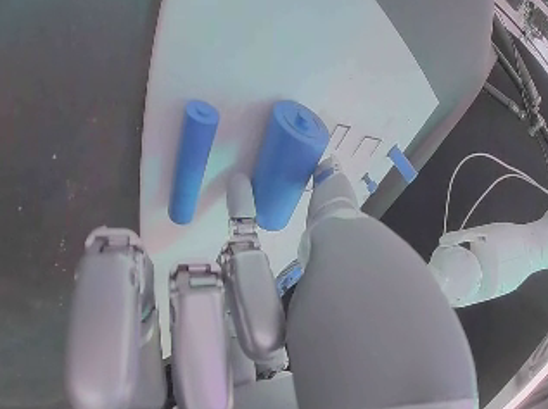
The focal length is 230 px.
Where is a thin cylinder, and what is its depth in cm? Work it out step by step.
Position in the image: (192, 159)
Edges: (181, 225), (203, 103)
Size in the image = √((203 − 181)² + (225 − 103)²) = 124 px
Real size ≈ 5.1 cm
Distance from the camera = focal length × real size / size in the image = 230 × 5.1 / 124 = 9.5 cm
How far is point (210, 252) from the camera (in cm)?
18.2
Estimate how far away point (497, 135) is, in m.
0.55
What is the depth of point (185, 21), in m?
0.06
